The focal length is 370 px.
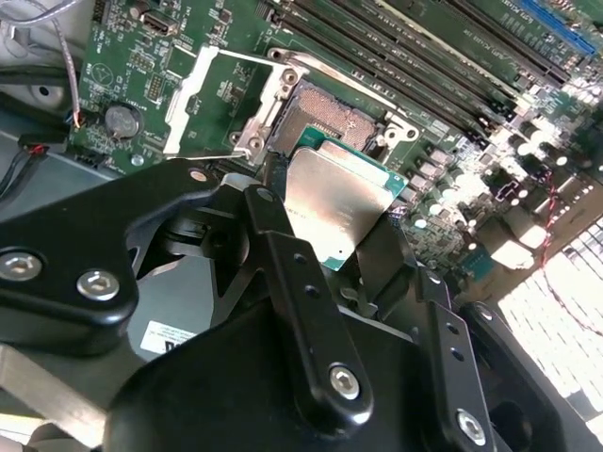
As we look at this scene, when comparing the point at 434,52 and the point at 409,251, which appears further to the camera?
the point at 434,52

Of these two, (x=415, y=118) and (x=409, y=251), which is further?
(x=415, y=118)

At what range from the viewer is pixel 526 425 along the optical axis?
88 mm

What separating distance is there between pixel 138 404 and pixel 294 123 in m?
0.20

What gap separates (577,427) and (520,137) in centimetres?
19.2

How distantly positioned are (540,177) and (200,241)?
0.716 ft

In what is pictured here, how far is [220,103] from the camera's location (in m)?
0.22

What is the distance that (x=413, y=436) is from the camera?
6.7cm

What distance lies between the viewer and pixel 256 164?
0.805 ft

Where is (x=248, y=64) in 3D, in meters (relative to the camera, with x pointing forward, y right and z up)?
(0.211, -0.030, 0.091)

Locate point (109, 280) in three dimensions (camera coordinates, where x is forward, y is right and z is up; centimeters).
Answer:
(6.3, -3.3, -1.0)

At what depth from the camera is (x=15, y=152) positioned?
226 mm

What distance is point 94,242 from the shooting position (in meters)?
0.07

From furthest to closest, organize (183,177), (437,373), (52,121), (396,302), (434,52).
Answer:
1. (52,121)
2. (434,52)
3. (396,302)
4. (183,177)
5. (437,373)

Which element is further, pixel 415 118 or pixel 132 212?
pixel 415 118

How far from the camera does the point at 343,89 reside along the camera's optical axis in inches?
8.52

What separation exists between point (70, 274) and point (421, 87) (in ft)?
0.68

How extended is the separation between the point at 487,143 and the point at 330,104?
3.72 inches

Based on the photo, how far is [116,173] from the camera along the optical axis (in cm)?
25.5

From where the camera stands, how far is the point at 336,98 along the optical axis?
21.9 centimetres

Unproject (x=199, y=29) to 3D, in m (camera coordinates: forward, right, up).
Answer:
(0.201, -0.055, 0.106)

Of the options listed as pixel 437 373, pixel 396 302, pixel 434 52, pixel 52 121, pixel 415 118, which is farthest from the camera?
pixel 52 121

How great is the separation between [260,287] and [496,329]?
0.232 ft
